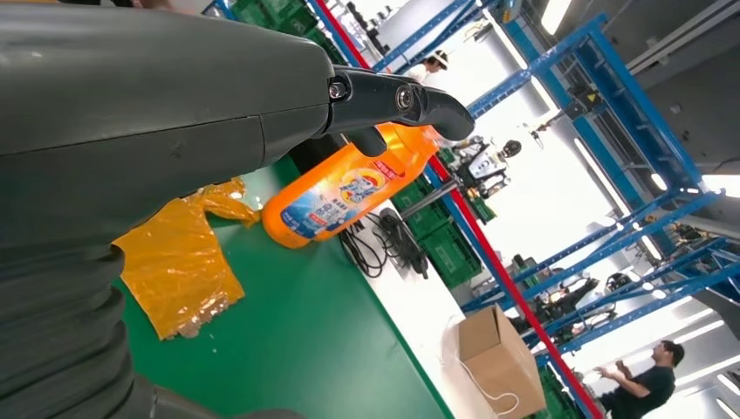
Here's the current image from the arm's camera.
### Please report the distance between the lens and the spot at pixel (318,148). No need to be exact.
31in

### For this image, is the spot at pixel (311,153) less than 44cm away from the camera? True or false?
False

